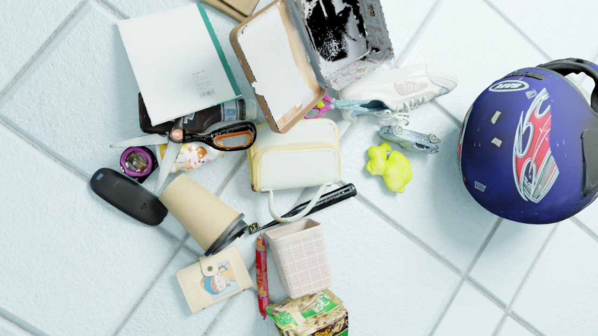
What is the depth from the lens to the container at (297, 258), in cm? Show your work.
Edges: (289, 223), (313, 293)
True size across the view ≈ 12.9 cm
Size in pixels = √((313 − 289)² + (293 − 223)²) = 74 px
Focal length ≈ 430 px
Depth = focal length × true size ÷ size in pixels = 430 × 12.9 ÷ 74 = 75.0 cm
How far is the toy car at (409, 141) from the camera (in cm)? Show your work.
Edges: (378, 131), (440, 146)
True size across the view ≈ 12.2 cm
Size in pixels = √((440 − 378)² + (146 − 131)²) = 64 px
Depth = focal length × true size ÷ size in pixels = 430 × 12.2 ÷ 64 = 82.0 cm
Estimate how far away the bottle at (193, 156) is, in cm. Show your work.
Edges: (157, 159), (224, 154)
True size across the view ≈ 11.3 cm
Size in pixels = √((224 − 157)² + (159 − 154)²) = 67 px
Depth = focal length × true size ÷ size in pixels = 430 × 11.3 ÷ 67 = 72.5 cm
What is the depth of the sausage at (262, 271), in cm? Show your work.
Edges: (260, 234), (265, 319)
True size across the view ≈ 15.2 cm
Size in pixels = √((265 − 260)² + (319 − 234)²) = 85 px
Depth = focal length × true size ÷ size in pixels = 430 × 15.2 ÷ 85 = 76.9 cm
